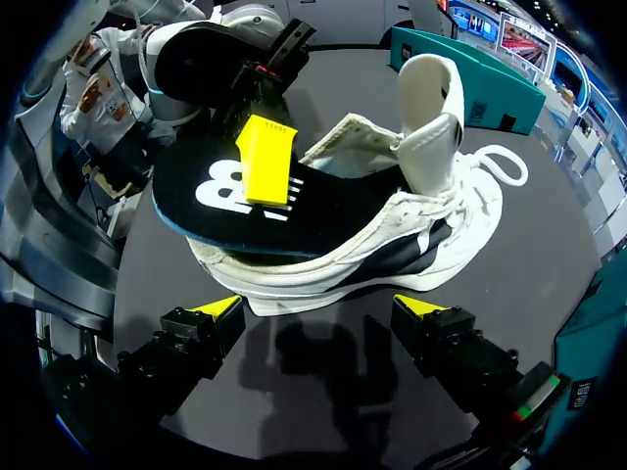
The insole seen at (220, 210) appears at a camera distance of 0.08 metres.
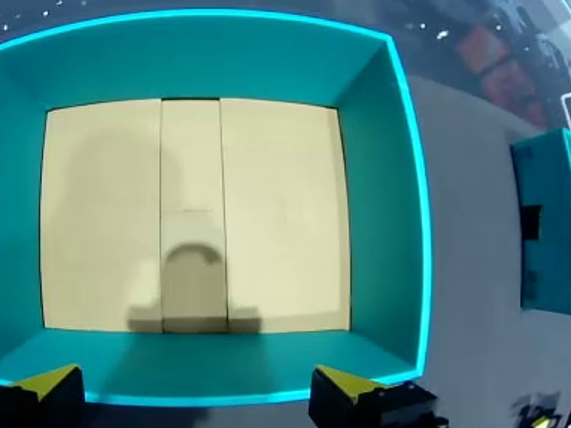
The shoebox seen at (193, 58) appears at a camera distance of 0.27 metres.
